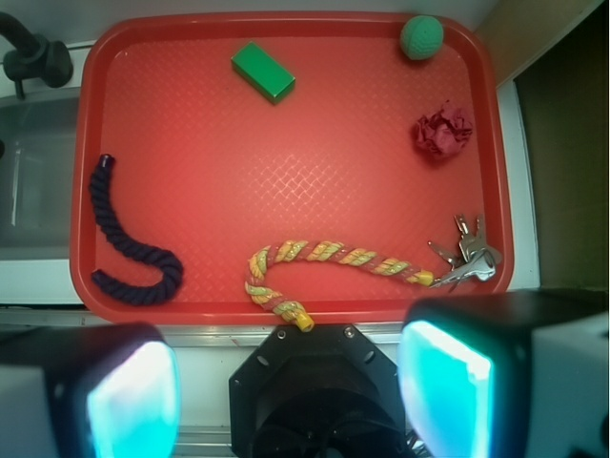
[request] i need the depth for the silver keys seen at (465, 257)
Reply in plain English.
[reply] The distance between the lens and the silver keys seen at (465, 257) is 0.291m.
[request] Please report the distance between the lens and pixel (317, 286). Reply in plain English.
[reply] Pixel (317, 286) appears at a camera distance of 0.290m.
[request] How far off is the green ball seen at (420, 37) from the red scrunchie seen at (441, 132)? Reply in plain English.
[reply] The vector from the red scrunchie seen at (441, 132) to the green ball seen at (420, 37) has a length of 0.094m.
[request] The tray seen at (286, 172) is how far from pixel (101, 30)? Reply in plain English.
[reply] The distance from pixel (101, 30) to the tray seen at (286, 172) is 0.245m.
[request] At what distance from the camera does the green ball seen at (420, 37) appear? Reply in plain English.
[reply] The scene depth at the green ball seen at (420, 37) is 0.286m.
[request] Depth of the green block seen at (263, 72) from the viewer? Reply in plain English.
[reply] The green block seen at (263, 72) is at a depth of 0.300m.
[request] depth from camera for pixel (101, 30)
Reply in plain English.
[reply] Seen from the camera, pixel (101, 30) lies at a depth of 0.303m.
